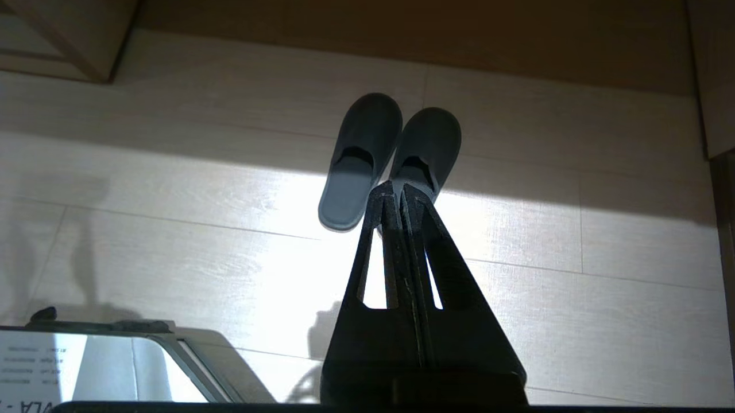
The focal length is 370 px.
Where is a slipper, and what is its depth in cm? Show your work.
Location: (374, 121)
Edges: (337, 230), (382, 94)
Size in the image = √((382 − 337)² + (230 − 94)²) = 143 px
Actual size ≈ 26.9 cm
Distance from the camera = focal length × actual size ÷ size in the image = 370 × 26.9 ÷ 143 = 69.6 cm
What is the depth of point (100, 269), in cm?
63.0
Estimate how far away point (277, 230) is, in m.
0.66
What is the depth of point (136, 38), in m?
0.76
